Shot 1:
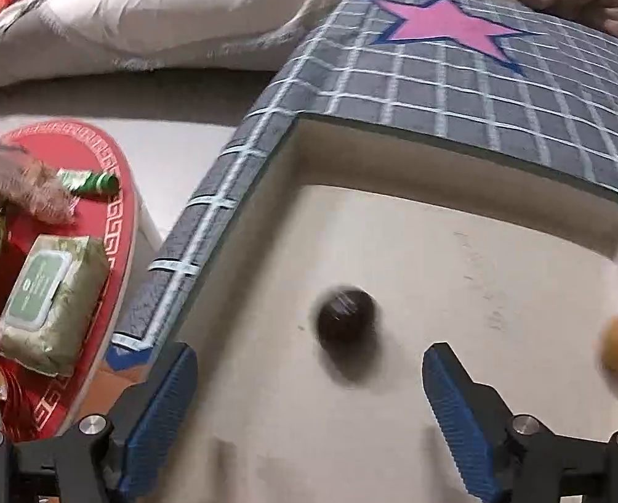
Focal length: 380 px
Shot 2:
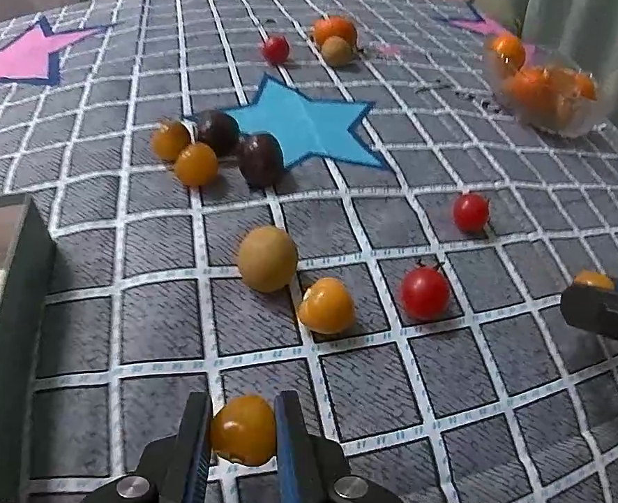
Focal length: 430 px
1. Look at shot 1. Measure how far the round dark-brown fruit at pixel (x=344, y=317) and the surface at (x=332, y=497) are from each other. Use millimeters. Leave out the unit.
69
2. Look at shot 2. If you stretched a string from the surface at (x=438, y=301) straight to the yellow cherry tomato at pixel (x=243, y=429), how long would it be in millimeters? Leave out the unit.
103
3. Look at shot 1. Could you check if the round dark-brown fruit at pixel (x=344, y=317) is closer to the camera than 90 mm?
no
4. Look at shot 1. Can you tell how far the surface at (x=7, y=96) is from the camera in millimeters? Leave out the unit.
1500
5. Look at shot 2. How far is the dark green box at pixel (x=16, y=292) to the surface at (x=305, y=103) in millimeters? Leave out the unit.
225
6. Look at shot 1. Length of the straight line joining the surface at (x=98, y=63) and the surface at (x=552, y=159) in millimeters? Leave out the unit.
1441
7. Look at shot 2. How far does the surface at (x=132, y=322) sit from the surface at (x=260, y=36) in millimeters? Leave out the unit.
318
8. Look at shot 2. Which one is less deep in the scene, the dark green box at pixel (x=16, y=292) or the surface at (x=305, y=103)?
dark green box at pixel (x=16, y=292)
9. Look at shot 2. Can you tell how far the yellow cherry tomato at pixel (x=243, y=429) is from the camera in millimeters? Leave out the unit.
106
